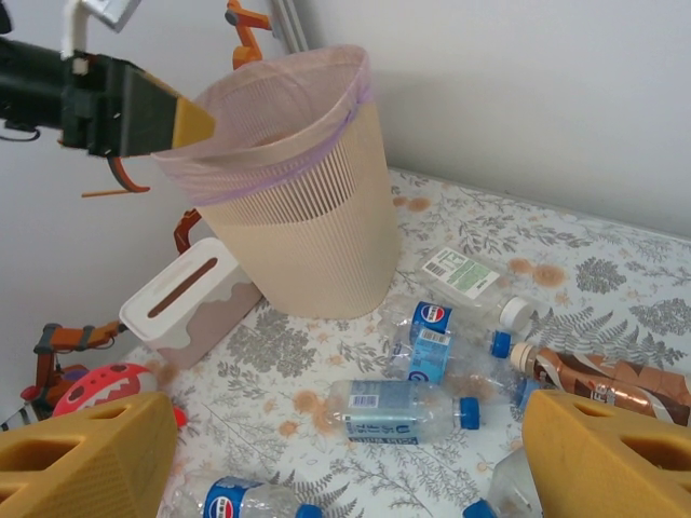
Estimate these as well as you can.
How broad is the ribbed beige bin? -> The true width of the ribbed beige bin is 23.9 centimetres.
Measure the ribbed beige bin for me, longest side. -> The estimate for the length of the ribbed beige bin is 36.9 centimetres.
Estimate how far from the lens the ribbed beige bin is. -> The z-distance from the camera to the ribbed beige bin is 49.9 centimetres.
What's the spatial distance between the ribbed beige bin @ 313,236 and the grey leaf-print cloth @ 608,285? -> A string stretched from the ribbed beige bin @ 313,236 to the grey leaf-print cloth @ 608,285 would measure 37.6 centimetres.
